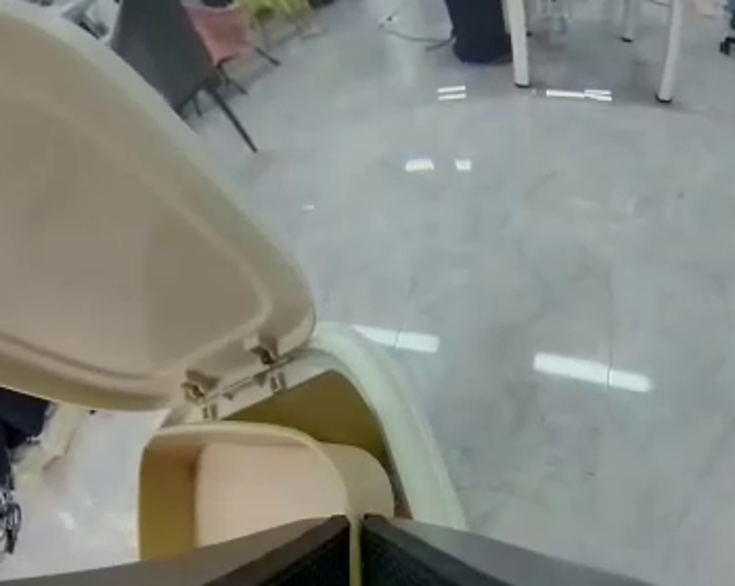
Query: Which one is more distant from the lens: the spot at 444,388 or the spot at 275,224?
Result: spot at 275,224
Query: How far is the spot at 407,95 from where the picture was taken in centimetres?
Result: 118.8
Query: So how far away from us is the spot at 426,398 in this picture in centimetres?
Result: 52.4
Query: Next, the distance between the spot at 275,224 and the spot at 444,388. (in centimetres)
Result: 73.3
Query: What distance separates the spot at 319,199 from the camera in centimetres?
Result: 97.0
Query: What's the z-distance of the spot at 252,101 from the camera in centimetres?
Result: 188.4
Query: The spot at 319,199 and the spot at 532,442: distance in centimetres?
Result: 85.0
